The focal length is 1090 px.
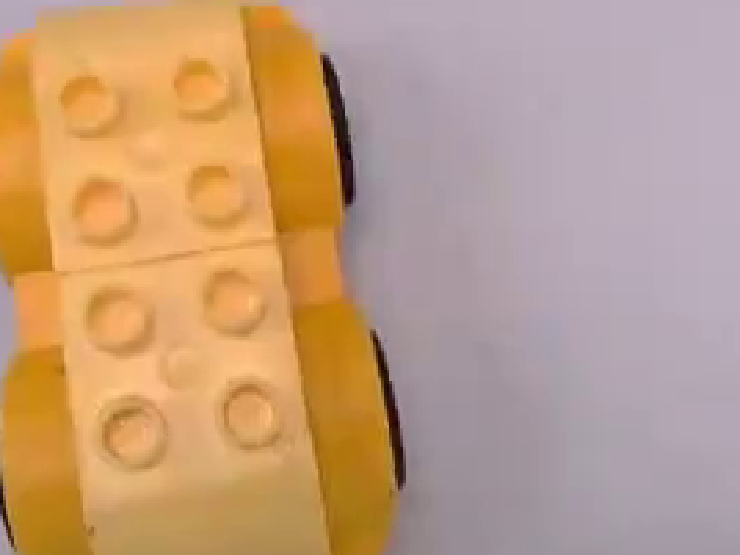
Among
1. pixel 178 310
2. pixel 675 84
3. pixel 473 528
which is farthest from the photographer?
pixel 675 84

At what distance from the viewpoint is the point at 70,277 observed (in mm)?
152

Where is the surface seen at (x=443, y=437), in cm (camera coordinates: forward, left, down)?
(18.9, -1.3, 2.8)

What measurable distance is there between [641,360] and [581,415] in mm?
15

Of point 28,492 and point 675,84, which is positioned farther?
point 675,84

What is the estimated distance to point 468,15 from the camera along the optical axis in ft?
0.681

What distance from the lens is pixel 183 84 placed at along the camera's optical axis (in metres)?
0.159

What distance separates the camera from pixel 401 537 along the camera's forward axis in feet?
0.606

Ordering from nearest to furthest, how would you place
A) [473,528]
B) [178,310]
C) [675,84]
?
[178,310] < [473,528] < [675,84]

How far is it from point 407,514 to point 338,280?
0.043m

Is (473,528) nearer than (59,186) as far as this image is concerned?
No

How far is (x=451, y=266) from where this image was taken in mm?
196

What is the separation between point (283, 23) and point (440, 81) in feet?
0.133

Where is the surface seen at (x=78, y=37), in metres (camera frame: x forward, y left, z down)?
(0.161, 0.043, -0.036)

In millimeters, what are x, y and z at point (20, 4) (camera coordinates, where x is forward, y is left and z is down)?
(202, 65, -51)

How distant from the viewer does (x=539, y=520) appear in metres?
0.187

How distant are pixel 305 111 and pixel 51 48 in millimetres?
39

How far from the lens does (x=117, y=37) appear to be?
0.161 metres

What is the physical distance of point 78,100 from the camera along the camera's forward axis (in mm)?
157

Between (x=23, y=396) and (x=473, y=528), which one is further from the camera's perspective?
(x=473, y=528)

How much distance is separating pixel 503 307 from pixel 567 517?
38 millimetres

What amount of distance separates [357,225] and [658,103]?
6.3 cm

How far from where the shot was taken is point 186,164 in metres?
0.156
